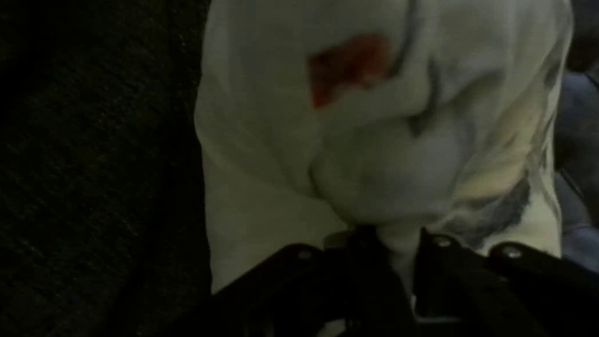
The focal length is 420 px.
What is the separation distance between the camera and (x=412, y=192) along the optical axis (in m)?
0.125

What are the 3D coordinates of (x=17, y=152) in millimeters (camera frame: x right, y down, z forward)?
(-144, -8, 219)

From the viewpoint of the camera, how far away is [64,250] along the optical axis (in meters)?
0.221

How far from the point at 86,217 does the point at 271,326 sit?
0.164 meters

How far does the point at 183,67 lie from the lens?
262mm

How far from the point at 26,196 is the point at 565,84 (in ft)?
2.555

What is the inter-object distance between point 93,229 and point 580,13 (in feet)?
2.552

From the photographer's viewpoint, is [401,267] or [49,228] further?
[49,228]

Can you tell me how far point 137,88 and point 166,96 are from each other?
1.7 cm

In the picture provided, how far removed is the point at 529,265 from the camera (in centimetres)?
11.3

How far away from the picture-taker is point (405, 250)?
0.446 feet

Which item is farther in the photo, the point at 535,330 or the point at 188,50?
the point at 188,50

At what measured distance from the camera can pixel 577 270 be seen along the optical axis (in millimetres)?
111

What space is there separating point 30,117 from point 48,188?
0.041 m

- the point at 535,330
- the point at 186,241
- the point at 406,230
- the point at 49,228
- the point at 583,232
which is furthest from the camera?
the point at 583,232

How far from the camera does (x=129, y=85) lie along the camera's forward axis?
24.5 cm

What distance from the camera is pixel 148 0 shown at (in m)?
0.252

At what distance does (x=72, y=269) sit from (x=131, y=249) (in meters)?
0.031

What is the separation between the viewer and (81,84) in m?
0.239

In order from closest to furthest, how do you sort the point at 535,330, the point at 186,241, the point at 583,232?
the point at 535,330 < the point at 186,241 < the point at 583,232

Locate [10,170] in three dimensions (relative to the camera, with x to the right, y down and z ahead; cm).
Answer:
(-14.5, 0.1, 21.4)

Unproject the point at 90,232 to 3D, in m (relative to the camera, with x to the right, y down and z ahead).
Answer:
(-0.112, 0.034, 0.228)

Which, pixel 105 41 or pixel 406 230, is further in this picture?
pixel 105 41
